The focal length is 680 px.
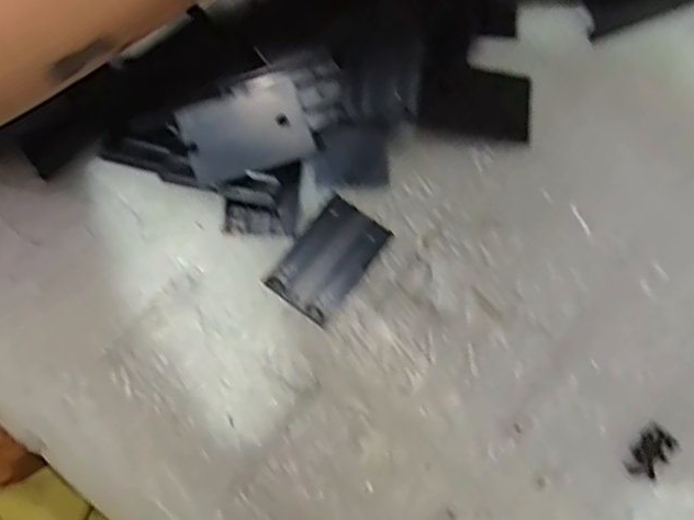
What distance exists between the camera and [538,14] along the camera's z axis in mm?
351

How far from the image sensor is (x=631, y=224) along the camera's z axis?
0.328 meters

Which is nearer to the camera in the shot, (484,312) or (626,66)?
(484,312)

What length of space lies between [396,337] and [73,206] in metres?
0.166

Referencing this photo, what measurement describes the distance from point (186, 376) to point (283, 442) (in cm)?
5.3

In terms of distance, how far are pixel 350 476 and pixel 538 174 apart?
0.166m

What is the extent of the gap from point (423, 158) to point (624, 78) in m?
0.113

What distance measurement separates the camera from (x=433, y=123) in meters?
0.328

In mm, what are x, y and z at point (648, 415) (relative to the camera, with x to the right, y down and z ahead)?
(133, 69, 305)

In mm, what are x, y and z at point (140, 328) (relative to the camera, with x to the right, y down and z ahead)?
(-94, 31, 307)

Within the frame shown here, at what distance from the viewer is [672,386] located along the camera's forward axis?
30.9cm

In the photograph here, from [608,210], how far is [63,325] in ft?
0.856

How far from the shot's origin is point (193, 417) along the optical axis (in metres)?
0.298

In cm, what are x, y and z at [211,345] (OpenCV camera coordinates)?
(-6.2, 3.9, 30.7)

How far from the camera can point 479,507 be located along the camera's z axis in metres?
0.293

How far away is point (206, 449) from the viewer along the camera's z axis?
294mm

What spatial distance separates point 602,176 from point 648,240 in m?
0.038

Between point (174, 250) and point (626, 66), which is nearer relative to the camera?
point (174, 250)

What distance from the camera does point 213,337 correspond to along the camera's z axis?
308 millimetres

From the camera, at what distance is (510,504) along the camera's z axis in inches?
11.54

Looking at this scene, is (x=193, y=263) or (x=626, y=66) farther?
(x=626, y=66)
